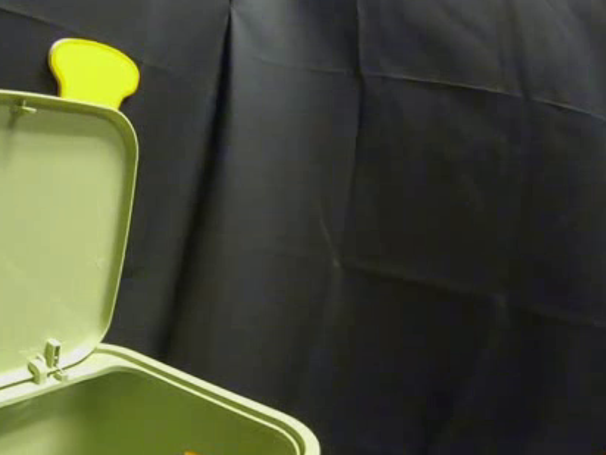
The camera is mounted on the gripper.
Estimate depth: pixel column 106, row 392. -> approx. 29.0 centimeters
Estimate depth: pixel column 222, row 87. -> approx. 85.8 centimeters
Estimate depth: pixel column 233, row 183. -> approx. 86.2 centimeters
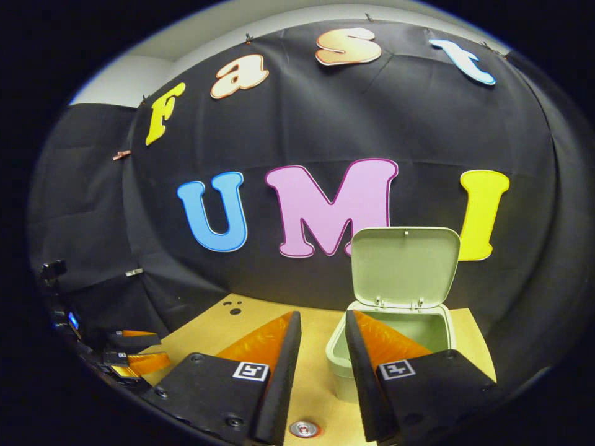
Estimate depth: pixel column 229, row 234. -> approx. 66.3 centimeters
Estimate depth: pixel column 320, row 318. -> approx. 67.3 centimeters
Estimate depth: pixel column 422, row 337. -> approx. 31.1 centimeters
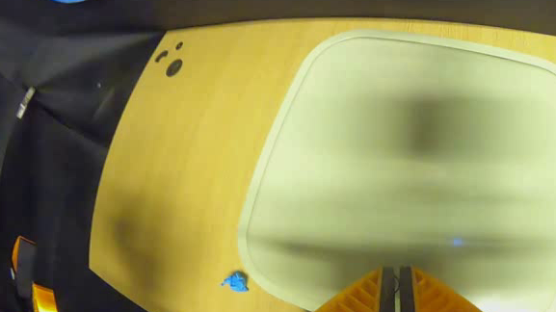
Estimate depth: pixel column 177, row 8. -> approx. 57.9 centimeters
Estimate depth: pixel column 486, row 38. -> approx. 40.6 centimeters
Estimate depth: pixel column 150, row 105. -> approx. 74.0 centimeters
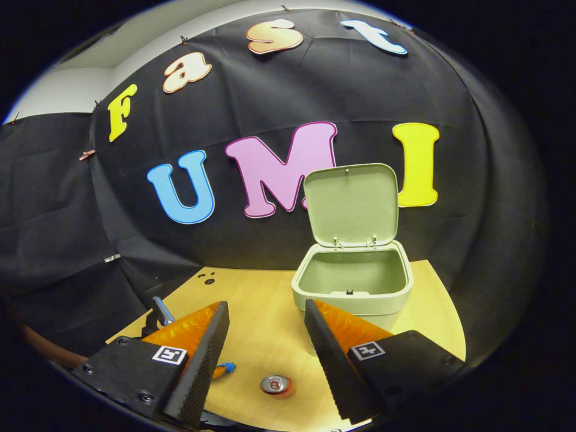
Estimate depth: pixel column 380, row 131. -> approx. 44.9 centimeters
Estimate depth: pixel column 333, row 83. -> approx. 41.7 centimeters
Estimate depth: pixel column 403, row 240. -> approx. 60.2 centimeters
